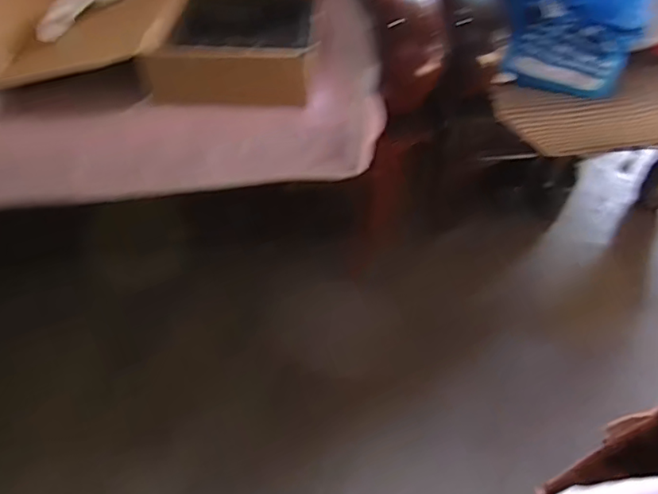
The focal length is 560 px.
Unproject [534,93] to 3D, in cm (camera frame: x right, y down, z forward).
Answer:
(41.7, -31.0, 107.0)

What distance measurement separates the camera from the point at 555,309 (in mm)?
1363

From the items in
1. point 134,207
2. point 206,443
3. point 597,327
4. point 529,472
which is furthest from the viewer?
point 597,327

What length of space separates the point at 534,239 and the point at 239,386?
78.9cm

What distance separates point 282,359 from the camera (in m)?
1.187

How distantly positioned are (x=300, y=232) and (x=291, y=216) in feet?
0.134

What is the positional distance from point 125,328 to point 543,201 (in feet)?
3.287

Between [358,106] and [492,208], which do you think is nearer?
[358,106]

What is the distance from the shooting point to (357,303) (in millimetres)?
1218

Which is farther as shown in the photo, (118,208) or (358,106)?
(118,208)

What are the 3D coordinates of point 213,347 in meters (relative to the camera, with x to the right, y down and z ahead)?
(-0.227, 0.201, 1.186)

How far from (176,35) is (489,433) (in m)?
0.986

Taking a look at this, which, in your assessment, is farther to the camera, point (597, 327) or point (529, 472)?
point (597, 327)

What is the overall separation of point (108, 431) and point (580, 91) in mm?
1085

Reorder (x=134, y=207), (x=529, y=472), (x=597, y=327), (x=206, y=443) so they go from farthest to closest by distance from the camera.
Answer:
(x=597, y=327) > (x=134, y=207) > (x=206, y=443) > (x=529, y=472)

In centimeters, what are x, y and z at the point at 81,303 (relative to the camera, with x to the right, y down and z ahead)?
(-45.8, 10.3, 112.5)

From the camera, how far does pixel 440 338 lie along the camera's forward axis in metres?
1.143

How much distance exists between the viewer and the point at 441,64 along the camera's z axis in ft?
3.170

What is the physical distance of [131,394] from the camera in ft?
3.618

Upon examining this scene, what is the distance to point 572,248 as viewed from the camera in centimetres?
140.8

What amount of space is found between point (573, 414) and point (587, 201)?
0.618 meters

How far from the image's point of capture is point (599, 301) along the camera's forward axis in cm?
134.6

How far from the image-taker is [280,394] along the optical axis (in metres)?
1.153
